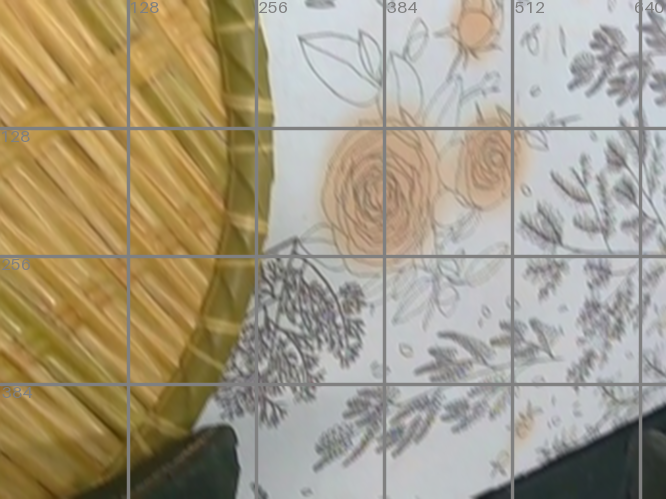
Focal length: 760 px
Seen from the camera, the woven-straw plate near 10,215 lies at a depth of 127 mm.
